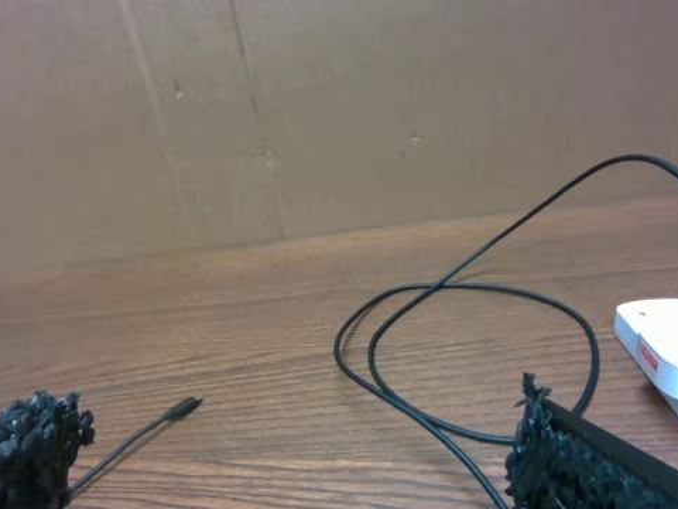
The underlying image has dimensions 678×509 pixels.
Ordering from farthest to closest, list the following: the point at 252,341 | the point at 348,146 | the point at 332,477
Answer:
1. the point at 348,146
2. the point at 252,341
3. the point at 332,477

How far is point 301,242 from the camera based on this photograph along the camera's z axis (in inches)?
25.11

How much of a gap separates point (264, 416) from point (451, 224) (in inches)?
14.34

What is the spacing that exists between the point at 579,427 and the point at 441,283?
40.1 centimetres

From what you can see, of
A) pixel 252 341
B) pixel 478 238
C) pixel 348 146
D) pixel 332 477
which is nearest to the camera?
pixel 332 477

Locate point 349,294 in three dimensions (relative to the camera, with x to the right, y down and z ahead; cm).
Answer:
(1.0, 4.3, 49.3)

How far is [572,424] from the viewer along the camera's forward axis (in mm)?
82

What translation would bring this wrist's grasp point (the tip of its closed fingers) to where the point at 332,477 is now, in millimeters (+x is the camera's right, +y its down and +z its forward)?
(4, 109, 202)

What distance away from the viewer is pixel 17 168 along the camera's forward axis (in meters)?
0.652

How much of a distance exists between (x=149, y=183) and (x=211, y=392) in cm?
37.7

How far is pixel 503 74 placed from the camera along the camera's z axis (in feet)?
1.783

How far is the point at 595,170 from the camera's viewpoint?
0.576 m

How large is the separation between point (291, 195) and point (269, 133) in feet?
0.292

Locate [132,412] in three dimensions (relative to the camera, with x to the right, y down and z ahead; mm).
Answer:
(-178, 135, 379)

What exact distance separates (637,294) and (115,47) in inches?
25.34

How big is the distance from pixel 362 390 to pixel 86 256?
556mm

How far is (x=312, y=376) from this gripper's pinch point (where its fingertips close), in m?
0.299

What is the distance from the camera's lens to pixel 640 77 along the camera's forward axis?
1.747ft

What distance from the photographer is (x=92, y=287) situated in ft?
2.040

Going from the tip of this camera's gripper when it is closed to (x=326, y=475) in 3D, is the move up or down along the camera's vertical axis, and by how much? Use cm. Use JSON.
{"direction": "down", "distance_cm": 10.9}

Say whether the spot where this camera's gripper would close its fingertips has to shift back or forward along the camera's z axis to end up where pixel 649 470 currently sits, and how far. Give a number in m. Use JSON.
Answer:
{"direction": "back", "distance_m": 0.027}

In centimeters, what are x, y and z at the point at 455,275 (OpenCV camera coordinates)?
(12.1, 2.2, 49.5)

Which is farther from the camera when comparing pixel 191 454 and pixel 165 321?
pixel 165 321

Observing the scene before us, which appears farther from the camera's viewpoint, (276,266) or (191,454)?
(276,266)

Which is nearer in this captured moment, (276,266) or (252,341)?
(252,341)

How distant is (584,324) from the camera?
38.7 cm

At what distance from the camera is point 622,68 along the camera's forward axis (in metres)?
0.531
